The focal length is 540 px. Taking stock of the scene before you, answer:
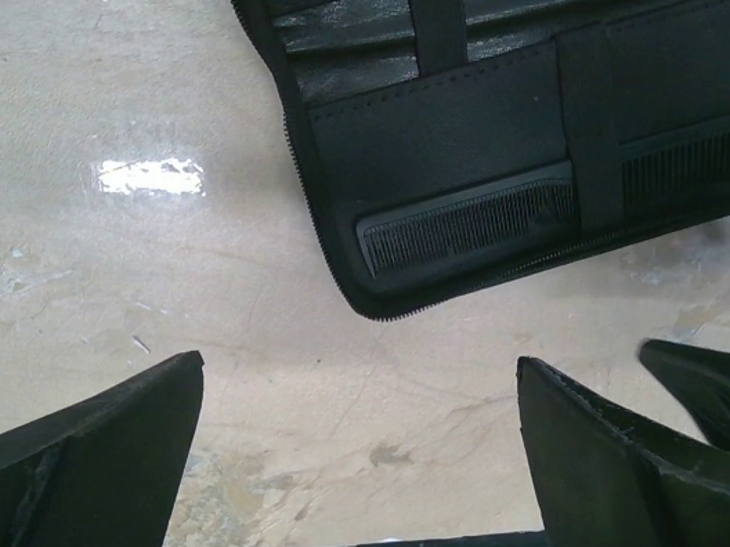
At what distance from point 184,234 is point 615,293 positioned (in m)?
0.195

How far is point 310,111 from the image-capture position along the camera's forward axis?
191mm

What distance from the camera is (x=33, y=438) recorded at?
87 millimetres

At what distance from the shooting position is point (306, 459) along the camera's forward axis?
27.7 centimetres

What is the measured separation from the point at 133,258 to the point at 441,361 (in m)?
0.143

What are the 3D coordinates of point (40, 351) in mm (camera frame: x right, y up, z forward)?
(-137, -33, 232)

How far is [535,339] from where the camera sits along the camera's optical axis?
0.845 feet

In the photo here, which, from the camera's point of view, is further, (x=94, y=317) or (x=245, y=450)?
(x=245, y=450)

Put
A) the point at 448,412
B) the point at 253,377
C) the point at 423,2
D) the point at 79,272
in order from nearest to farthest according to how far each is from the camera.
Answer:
the point at 423,2 → the point at 79,272 → the point at 253,377 → the point at 448,412

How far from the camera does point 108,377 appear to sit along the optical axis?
24.2cm

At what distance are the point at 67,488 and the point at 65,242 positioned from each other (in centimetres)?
15.1

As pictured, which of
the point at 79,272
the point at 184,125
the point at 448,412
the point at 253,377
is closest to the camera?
the point at 184,125

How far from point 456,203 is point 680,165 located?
9.4 cm

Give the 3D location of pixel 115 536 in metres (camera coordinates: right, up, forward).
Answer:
(-0.046, -0.049, 0.100)

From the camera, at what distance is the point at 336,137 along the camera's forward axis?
7.70 inches

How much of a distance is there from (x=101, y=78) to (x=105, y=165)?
31 mm

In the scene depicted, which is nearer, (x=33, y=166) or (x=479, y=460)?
(x=33, y=166)

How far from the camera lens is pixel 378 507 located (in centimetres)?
29.9

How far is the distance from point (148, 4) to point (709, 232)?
248mm

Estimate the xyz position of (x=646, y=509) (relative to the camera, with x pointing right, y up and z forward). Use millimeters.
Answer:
(40, -33, 74)

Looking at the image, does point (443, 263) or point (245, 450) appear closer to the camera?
point (443, 263)

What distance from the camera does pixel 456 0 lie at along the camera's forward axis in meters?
0.177

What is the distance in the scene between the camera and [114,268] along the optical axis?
218 mm
